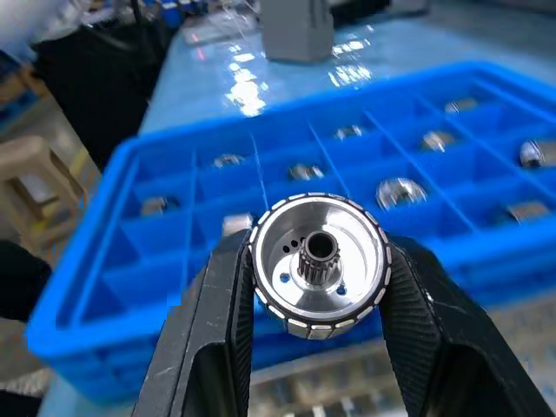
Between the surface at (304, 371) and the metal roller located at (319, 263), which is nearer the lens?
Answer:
the metal roller located at (319, 263)
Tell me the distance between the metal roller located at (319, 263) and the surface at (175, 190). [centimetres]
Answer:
~19.7 cm
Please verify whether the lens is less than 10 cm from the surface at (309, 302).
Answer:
yes
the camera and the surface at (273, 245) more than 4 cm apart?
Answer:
yes
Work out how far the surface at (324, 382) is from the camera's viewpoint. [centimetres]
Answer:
~15.4 cm
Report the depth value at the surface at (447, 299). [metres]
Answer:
~0.066 m
